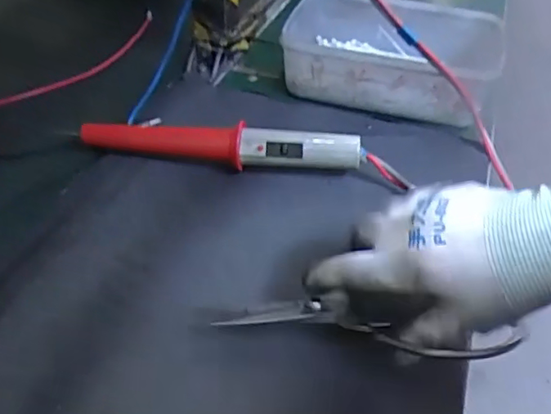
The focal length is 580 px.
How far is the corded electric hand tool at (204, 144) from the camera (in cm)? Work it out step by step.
Edge pixels: (86, 143), (361, 141)
Actual size parallel to the image plane ≈ 25.1 cm
Size in pixels = √((361 − 86)² + (143 − 141)²) = 275 px
Distance from the camera = focal length × actual size / size in pixels = 580 × 25.1 / 275 = 52.9 cm
